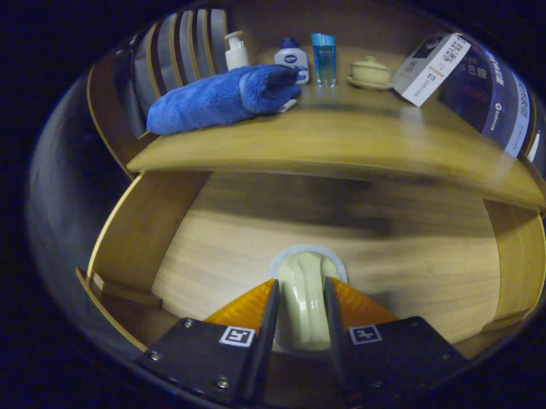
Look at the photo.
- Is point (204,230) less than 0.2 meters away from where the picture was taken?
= Nope.
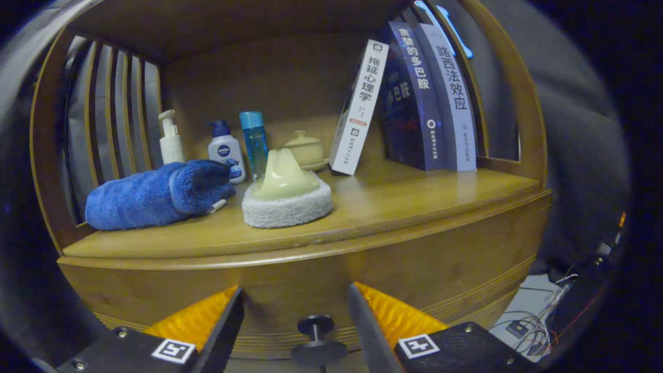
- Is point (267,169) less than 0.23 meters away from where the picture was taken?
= Yep.
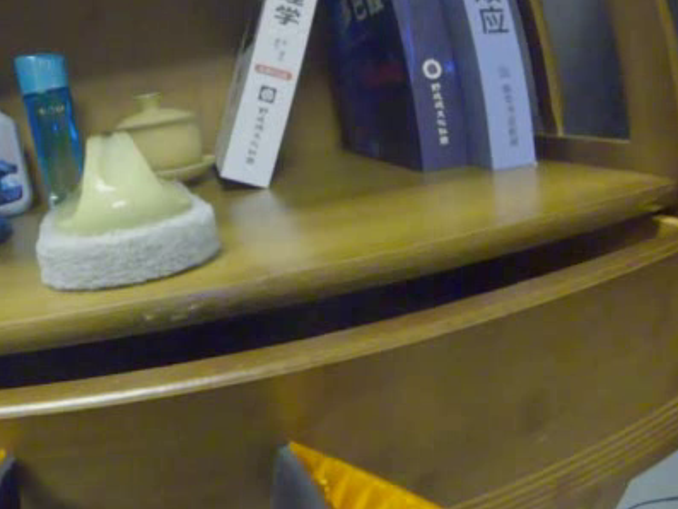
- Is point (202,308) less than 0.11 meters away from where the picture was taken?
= Nope.
